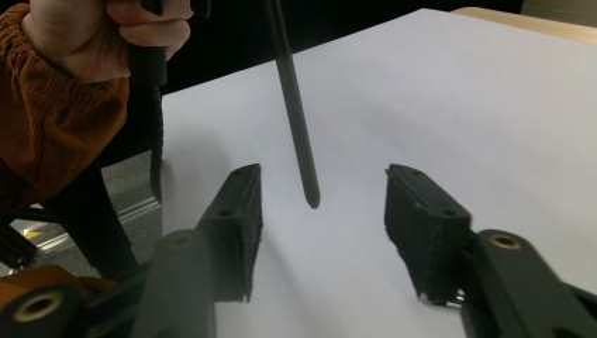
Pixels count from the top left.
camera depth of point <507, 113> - 287 mm
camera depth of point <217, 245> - 75 mm
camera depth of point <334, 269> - 203 mm
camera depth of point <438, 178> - 245 mm
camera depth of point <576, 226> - 191 mm
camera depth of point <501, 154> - 250 mm
